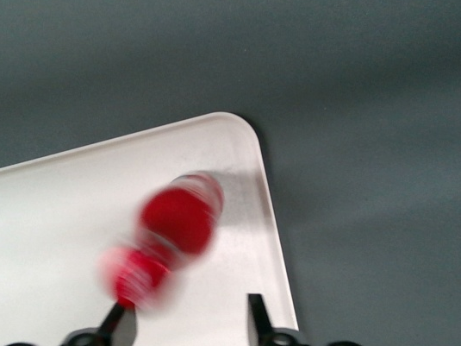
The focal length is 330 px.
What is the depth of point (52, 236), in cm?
33.0
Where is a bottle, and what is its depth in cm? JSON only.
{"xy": [177, 219], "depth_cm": 17.2}
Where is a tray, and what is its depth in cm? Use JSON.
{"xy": [20, 232], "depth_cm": 33.4}
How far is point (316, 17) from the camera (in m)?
0.272
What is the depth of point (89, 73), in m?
0.301
